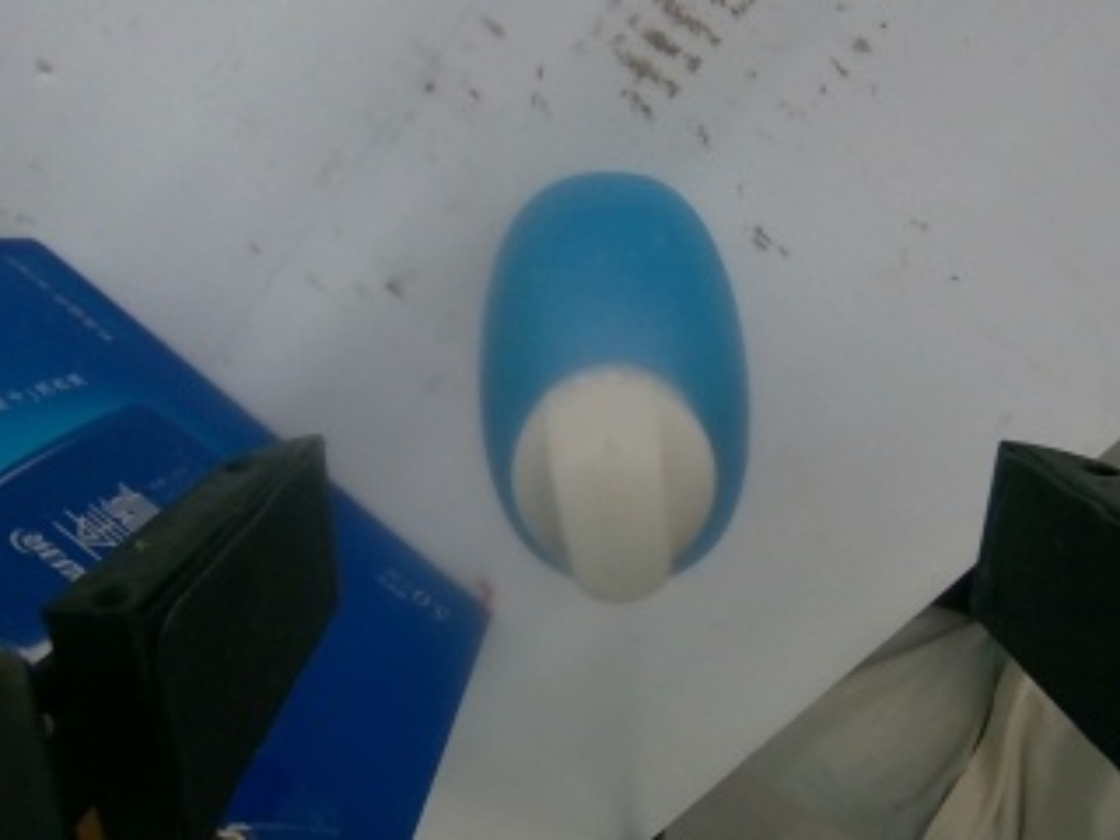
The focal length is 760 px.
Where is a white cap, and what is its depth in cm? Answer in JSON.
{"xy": [617, 463], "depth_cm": 11.4}
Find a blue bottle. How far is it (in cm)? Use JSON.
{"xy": [610, 365], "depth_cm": 12.7}
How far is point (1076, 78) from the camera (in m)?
0.271
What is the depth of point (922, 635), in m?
0.506
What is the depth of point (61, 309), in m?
0.281
